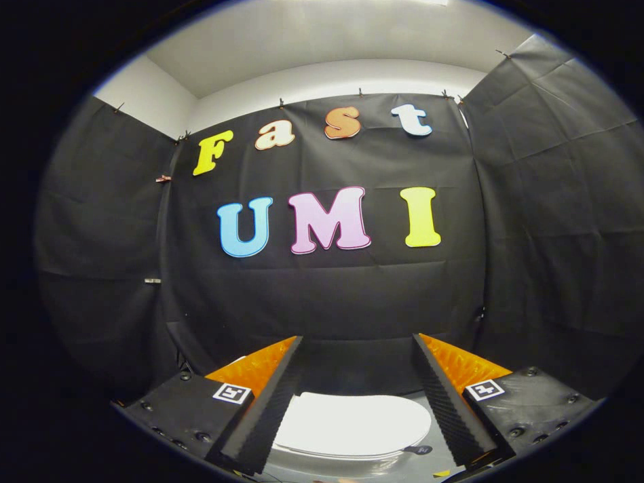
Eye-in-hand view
Between the point at (518, 320) and the point at (452, 306), what's the distance, in inches?
=> 12.8
How big is the depth gap between the point at (412, 140) and the point at (518, 320), in inches?
=> 16.3
Work out how far the point at (450, 142) is from the camera's viewpoint. (in inches)
=> 36.8
